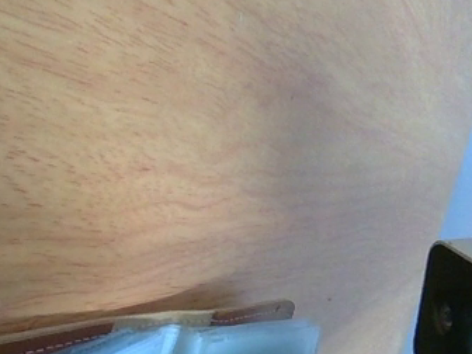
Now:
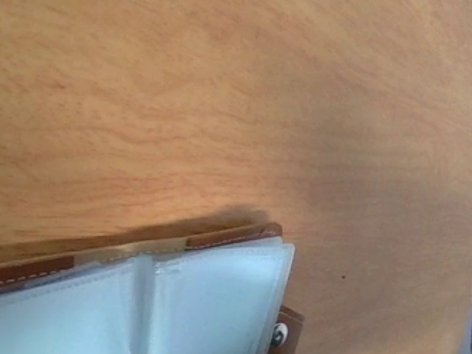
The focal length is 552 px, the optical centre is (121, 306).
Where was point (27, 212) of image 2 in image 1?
[110, 287]
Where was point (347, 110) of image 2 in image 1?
[349, 151]
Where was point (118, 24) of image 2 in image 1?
[194, 105]
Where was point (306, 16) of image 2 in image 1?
[329, 72]
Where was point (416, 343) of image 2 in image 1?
[374, 347]
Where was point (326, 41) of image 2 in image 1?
[341, 92]
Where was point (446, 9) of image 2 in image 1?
[428, 47]
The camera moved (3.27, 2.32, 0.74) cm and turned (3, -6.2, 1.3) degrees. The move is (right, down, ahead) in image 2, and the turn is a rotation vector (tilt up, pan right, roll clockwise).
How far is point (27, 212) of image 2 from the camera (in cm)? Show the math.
In image 1: (110, 287)
Lens distortion: small
With the camera's turn undone = (110, 287) rotated by (-3, 6.2, -1.3) degrees = (170, 315)
Disparity in x = 170 - 27 = 143 px
Pixels from centre = 170 - 121 = 49 px
Depth = (focal length * move right - pixels from centre * move ahead) / disparity = (552 * 3.27 - 49 * 0.74) / 143 = (1805.04 - 36.26) / 143 = 1768.78 / 143 = 12.4 cm
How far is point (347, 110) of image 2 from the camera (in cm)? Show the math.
In image 1: (349, 151)
Lens distortion: small
With the camera's turn undone = (349, 151) rotated by (-3, 6.2, -1.3) degrees = (415, 169)
Disparity in x = 415 - 347 = 68 px
Pixels from centre = 415 - 121 = 294 px
Depth = (focal length * move right - pixels from centre * move ahead) / disparity = (552 * 3.27 - 294 * 0.74) / 68 = (1805.04 - 217.56) / 68 = 1587.48 / 68 = 23.3 cm
